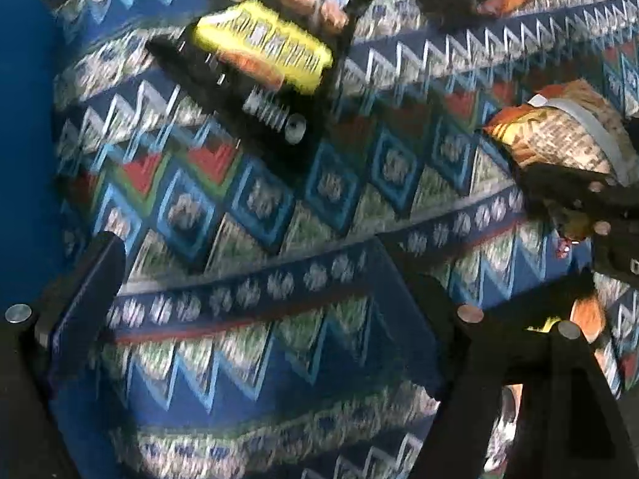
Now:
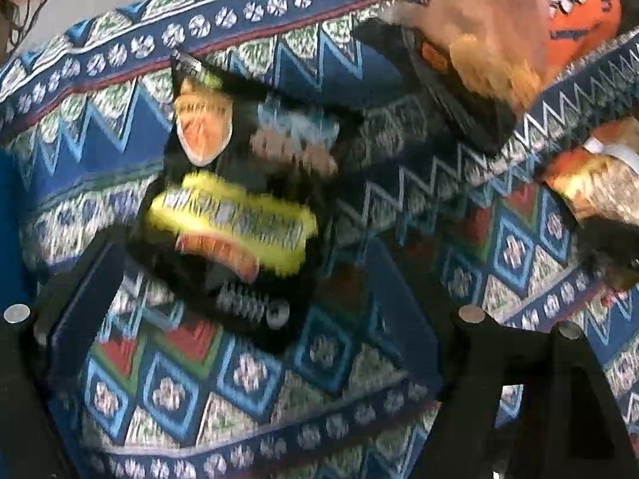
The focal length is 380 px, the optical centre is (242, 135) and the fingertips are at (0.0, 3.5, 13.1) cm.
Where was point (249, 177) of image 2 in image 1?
[280, 8]
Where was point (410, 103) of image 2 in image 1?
[407, 0]
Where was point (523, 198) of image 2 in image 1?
[504, 91]
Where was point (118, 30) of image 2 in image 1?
out of view
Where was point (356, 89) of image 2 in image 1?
out of view
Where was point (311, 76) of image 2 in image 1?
out of view
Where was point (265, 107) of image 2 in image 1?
out of view
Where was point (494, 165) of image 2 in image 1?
[477, 59]
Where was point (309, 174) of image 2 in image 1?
[326, 21]
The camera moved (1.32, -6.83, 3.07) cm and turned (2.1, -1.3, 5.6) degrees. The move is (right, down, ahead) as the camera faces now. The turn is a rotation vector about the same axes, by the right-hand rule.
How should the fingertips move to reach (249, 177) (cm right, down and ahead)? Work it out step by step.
Match in image 1: (280, 8)
Lens distortion: small
Corrected for the turn = (280, 8) rotated by (-2.1, 1.3, -5.6) degrees = (276, 20)
Shift in y = 20 - 177 = -157 px
Pixels from centre = 20 - 135 = -115 px
Depth = (focal length · move down - pixels from centre · move ahead) / shift = (380 · (-6.83) - (-115) · 3.07) / (-157) = (-2595.4 - (-353.05)) / (-157) = -2242.35 / (-157) = 14.3 cm
Right of the camera = (x - centre x) · depth / focal length = (249 - 242) · 14.3 / 380 = 0.3 cm
Down from the camera = (y - centre y) · depth / focal length = (177 - 135) · 14.3 / 380 = 1.6 cm
From the fingertips = (right, down, depth) - fingertips = (0.3, 1.6, 14.3) - (0.0, 3.5, 13.1) = (0.3, -1.9, 1.2) cm
Between the fingers? no
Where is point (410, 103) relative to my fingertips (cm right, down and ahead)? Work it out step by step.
Match in image 1: (407, 0)
Lens distortion: too large to triangulate
Estimated depth ≈ 17.6 cm
Right of the camera ≈ 8.4 cm
Down from the camera ≈ -1.6 cm
From the fingertips = (right, down, depth) - fingertips = (8.4, -1.6, 17.6) - (0.0, 3.5, 13.1) = (8.4, -5.1, 4.5) cm
Between the fingers? no
